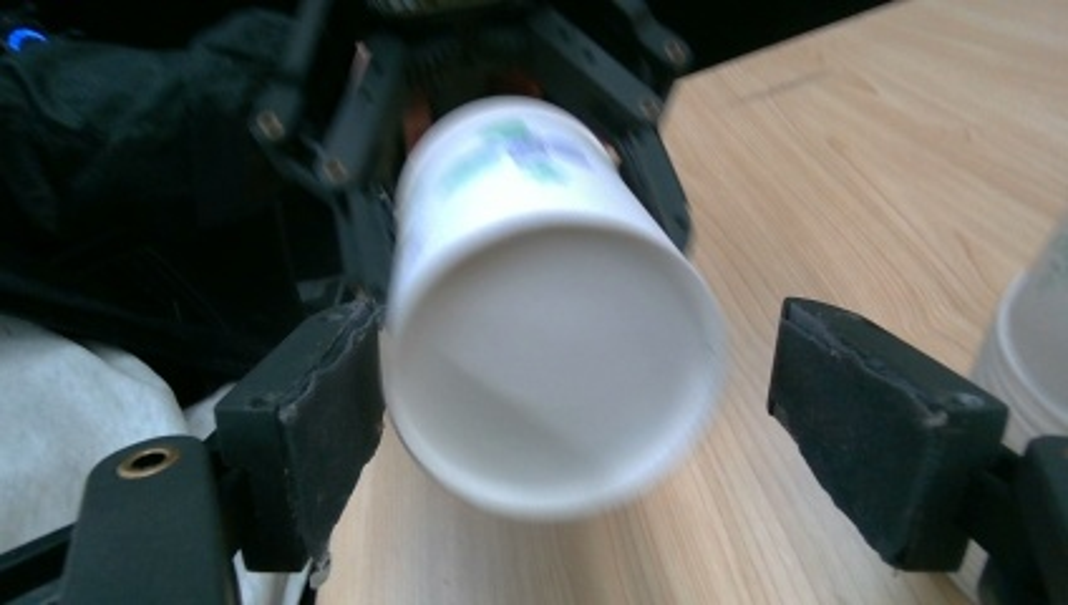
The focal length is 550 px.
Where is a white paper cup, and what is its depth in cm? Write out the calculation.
Location: (555, 346)
Endpoints: (391, 417), (652, 223)
Apparent size = sqrt((652 - 391)^2 + (417 - 223)^2) = 325 px
True size ≈ 5.4 cm
Distance from the camera = focal length * true size / apparent size = 550 * 5.4 / 325 = 9.1 cm
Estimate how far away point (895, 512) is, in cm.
6.8
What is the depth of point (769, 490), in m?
0.221
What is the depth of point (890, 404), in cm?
6.8
